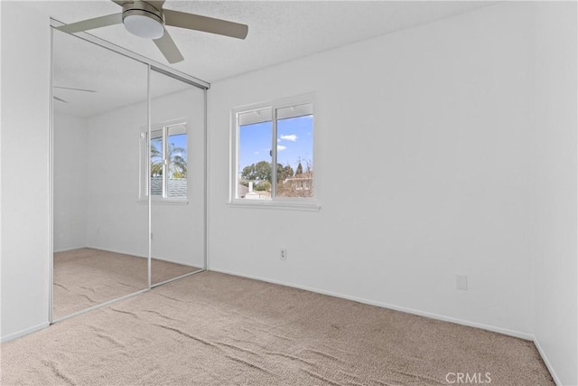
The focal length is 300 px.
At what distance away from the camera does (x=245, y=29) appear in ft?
6.62

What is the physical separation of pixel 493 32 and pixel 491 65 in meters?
0.26

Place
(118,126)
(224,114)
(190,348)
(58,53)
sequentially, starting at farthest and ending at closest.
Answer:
(224,114) > (118,126) > (58,53) > (190,348)

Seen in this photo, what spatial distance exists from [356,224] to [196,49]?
2402 mm

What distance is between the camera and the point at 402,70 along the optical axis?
271 cm

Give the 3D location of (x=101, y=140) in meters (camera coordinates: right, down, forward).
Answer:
(-1.84, -0.52, 2.95)

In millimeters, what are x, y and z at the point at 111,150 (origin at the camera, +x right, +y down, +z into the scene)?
(-1792, -429, 3029)

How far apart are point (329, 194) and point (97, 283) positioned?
248 centimetres

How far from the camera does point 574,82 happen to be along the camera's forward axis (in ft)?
4.90

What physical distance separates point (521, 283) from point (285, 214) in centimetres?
218

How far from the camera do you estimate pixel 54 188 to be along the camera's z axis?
2539mm

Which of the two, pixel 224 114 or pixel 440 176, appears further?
pixel 224 114

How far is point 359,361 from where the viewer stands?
1949 mm

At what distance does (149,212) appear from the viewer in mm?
3305

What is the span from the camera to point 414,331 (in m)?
2.35

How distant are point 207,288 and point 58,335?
135cm

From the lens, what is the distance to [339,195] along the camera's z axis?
306 centimetres

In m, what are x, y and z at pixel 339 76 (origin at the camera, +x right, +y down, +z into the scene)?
(0.51, -1.18, 3.04)

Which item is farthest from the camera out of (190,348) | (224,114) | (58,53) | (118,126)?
(224,114)

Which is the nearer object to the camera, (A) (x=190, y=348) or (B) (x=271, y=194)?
(A) (x=190, y=348)

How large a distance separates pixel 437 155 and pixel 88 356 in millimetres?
2999

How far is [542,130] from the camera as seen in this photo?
1.99m

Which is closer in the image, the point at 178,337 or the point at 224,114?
the point at 178,337
